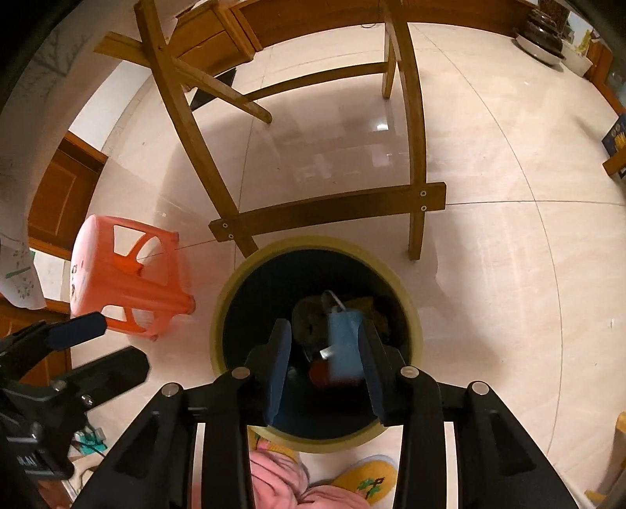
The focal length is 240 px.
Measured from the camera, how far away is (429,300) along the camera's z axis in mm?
440

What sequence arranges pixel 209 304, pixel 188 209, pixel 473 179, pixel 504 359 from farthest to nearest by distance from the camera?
pixel 188 209 → pixel 209 304 → pixel 473 179 → pixel 504 359

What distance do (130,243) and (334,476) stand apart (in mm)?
1014

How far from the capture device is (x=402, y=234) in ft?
1.555

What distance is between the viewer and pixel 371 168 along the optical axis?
529 millimetres

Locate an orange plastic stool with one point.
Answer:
[129,274]

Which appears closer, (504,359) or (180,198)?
(504,359)

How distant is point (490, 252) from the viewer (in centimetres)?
42.4

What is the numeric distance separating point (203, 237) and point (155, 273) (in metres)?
0.229

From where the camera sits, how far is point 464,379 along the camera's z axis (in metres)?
0.389

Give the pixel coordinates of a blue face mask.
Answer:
[344, 345]

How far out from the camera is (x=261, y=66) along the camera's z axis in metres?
0.754

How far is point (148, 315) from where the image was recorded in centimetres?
58.1

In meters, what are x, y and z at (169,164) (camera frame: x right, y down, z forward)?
(-0.607, -0.415, 0.740)

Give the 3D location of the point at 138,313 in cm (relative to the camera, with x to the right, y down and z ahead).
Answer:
(-59.3, 13.9, 59.6)

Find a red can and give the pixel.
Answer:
(319, 372)

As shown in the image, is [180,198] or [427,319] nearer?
[427,319]

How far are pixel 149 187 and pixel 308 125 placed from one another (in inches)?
26.90

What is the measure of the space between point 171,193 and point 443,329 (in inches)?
35.44

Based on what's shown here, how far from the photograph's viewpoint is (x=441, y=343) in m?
0.419
